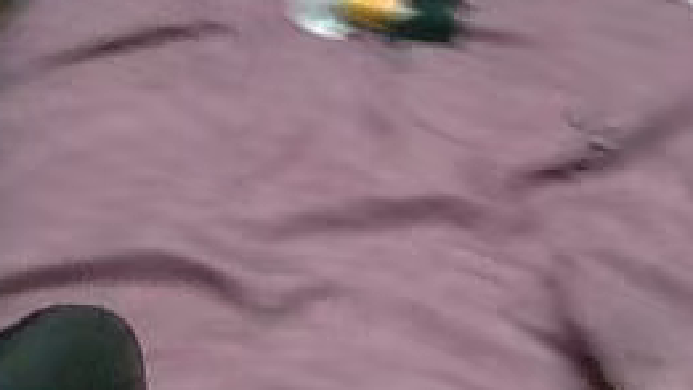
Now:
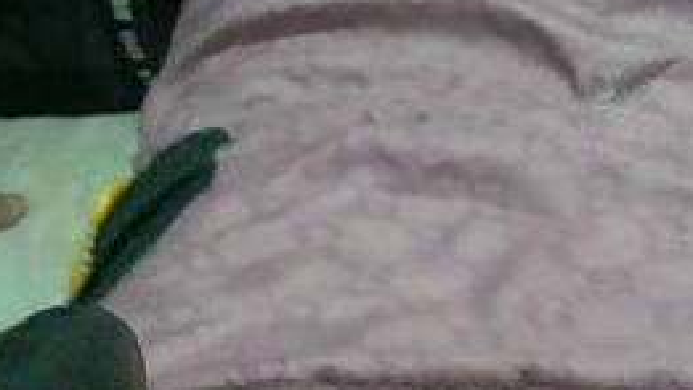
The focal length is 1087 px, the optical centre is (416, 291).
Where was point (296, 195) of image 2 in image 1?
out of view
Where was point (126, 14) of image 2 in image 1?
out of view
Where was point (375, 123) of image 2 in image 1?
hidden
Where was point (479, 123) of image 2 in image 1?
[178, 359]
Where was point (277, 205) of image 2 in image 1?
out of view
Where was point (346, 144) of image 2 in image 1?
out of view
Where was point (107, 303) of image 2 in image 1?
out of view
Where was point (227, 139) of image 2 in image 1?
out of view
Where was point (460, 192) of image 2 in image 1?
out of view
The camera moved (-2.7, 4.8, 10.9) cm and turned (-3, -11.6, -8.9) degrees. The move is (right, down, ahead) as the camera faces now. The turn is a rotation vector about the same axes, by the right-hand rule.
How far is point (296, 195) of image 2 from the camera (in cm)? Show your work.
Match in image 1: out of view, so can't triangulate
Depth by eye: about 32.2 cm
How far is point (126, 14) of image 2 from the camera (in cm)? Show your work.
Match in image 1: out of view, so can't triangulate
Depth by eye: about 100.6 cm
